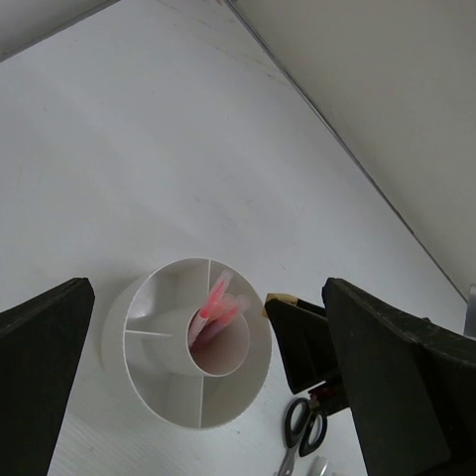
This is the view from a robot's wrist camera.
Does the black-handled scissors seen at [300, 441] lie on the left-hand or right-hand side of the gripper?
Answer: right
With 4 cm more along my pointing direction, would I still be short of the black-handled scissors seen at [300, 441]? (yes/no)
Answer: no
